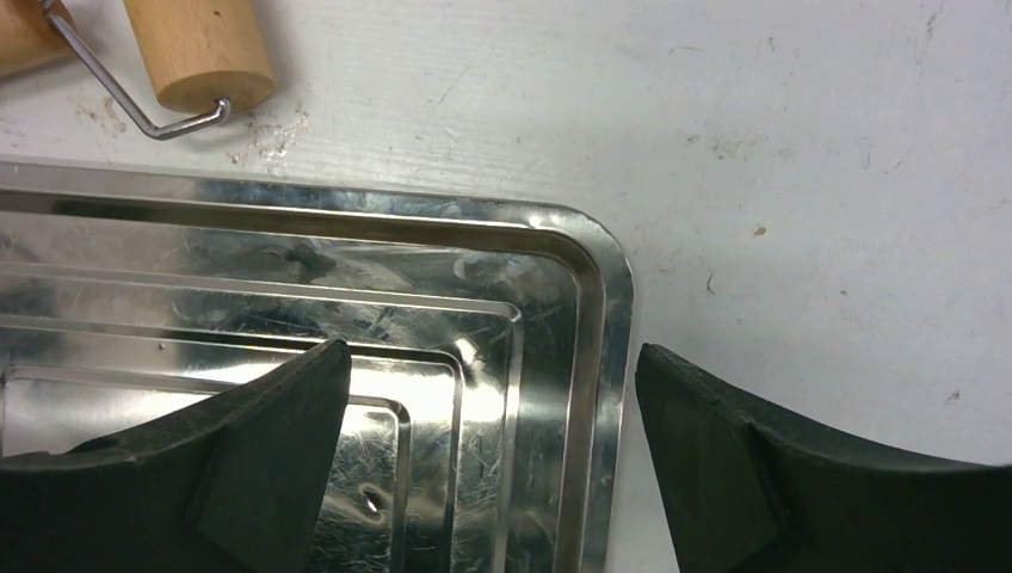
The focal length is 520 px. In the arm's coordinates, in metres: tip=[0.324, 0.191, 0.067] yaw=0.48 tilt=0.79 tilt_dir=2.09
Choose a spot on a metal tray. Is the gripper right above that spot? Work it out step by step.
Metal tray: pixel (177, 277)
Where the gripper would land: (499, 317)
Error right in the image ≈ -0.135 m
Error up in the image ≈ 0.016 m
Image right, in the arm's axes = (cos(yaw), sin(yaw)) = (cos(0.48), sin(0.48)) = (0.887, 0.462)
Image up, in the arm's axes = (-sin(yaw), cos(yaw)) = (-0.462, 0.887)
Move = error right * image right + error up * image up = -0.135 * (0.887, 0.462) + 0.016 * (-0.462, 0.887) = (-0.127, -0.048) m
Target = tip + move = (0.324, 0.191) + (-0.127, -0.048) = (0.197, 0.143) m
Length of the move = sqrt((-0.127)^2 + (-0.048)^2) = 0.136 m
Lined up (within 0.02 m)? 0.136 >= 0.02, so no
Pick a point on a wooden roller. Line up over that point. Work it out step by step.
Wooden roller: pixel (198, 35)
Where the gripper would land: (499, 317)
Error right in the image ≈ -0.100 m
Error up in the image ≈ 0.100 m
Image right, in the arm's axes = (cos(yaw), sin(yaw)) = (cos(0.48), sin(0.48)) = (0.887, 0.462)
Image up, in the arm's axes = (-sin(yaw), cos(yaw)) = (-0.462, 0.887)
Move = error right * image right + error up * image up = -0.100 * (0.887, 0.462) + 0.100 * (-0.462, 0.887) = (-0.135, 0.042) m
Target = tip + move = (0.324, 0.191) + (-0.135, 0.042) = (0.189, 0.233) m
Length of the move = sqrt((-0.135)^2 + 0.042^2) = 0.141 m
Lined up to begin with (within 0.02 m)? 0.141 >= 0.02, so no
